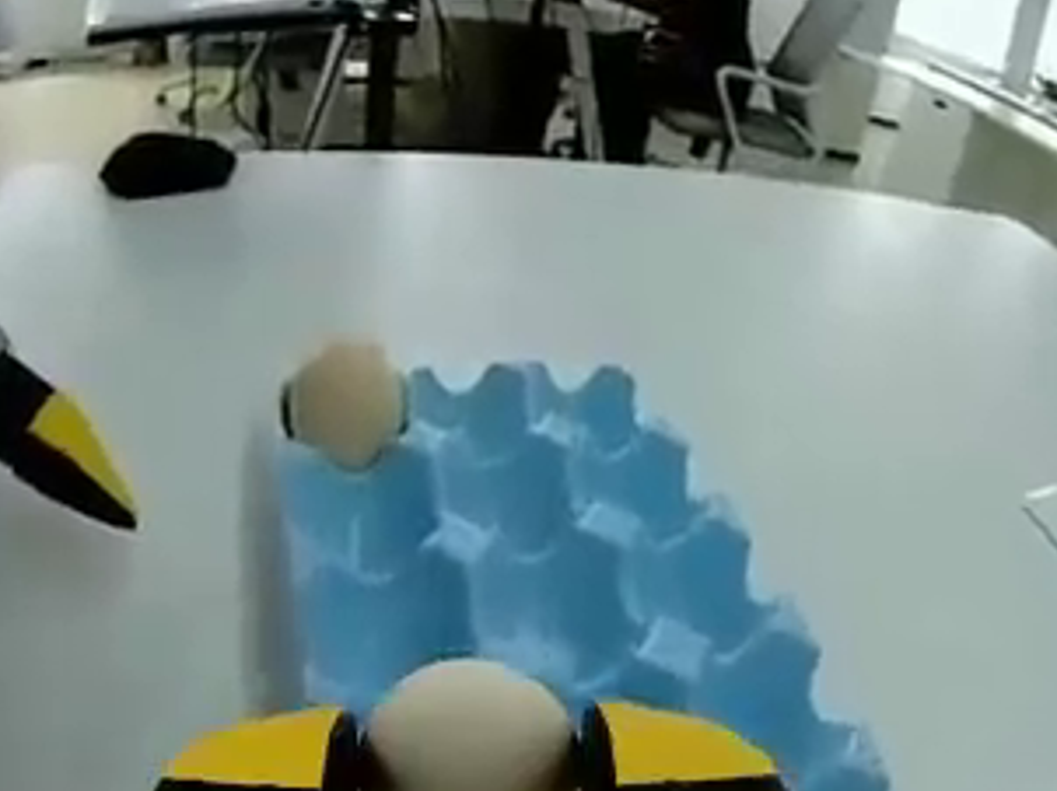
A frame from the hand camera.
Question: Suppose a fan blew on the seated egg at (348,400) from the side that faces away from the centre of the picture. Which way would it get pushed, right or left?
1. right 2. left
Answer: 1.

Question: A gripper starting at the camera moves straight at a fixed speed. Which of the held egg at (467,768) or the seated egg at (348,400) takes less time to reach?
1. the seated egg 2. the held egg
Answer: 2.

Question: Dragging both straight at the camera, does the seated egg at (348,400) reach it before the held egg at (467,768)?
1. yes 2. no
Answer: 2.

